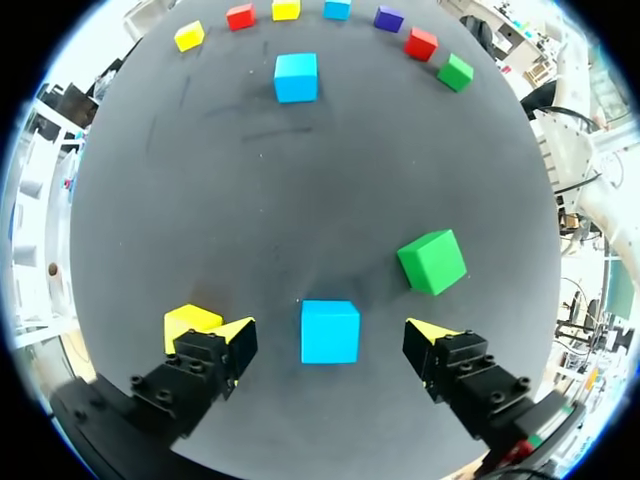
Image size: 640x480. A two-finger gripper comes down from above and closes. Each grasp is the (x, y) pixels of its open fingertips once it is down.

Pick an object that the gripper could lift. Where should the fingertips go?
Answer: [[404, 218], [442, 298]]

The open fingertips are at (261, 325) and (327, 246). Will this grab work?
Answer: No

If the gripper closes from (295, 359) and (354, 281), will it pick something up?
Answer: Yes

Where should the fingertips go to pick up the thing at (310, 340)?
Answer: [[285, 324], [365, 324]]

